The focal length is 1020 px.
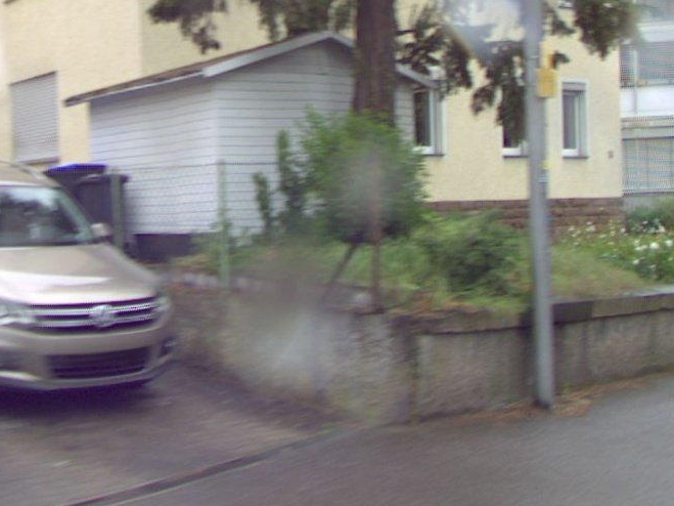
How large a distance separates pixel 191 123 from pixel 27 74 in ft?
24.6

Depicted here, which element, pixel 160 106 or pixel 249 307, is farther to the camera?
pixel 160 106

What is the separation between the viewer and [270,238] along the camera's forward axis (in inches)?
405

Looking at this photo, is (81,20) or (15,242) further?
(81,20)

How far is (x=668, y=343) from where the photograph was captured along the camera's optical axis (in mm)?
10790

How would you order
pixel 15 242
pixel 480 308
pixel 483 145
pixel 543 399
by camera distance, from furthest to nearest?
1. pixel 483 145
2. pixel 543 399
3. pixel 480 308
4. pixel 15 242

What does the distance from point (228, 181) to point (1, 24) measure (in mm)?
9123

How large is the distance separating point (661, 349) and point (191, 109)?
4960 millimetres

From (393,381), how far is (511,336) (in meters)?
1.48

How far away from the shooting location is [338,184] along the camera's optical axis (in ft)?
29.4

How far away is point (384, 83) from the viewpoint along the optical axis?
10727mm

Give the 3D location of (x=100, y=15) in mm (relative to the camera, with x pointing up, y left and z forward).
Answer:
(3456, 3507, 14960)

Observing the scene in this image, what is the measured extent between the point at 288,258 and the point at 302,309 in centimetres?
72

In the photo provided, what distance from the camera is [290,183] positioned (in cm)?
1078

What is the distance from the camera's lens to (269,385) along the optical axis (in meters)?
8.03

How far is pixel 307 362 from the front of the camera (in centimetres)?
780

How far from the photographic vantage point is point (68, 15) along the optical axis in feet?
51.5

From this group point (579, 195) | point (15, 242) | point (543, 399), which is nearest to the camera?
point (15, 242)

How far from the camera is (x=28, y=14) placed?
16.5m

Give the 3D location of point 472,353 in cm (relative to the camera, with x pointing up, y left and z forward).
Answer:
(-70, -93, 795)

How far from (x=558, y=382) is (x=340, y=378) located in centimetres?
228

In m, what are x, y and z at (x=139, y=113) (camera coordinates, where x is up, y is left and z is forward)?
(1.49, 2.16, 11.09)
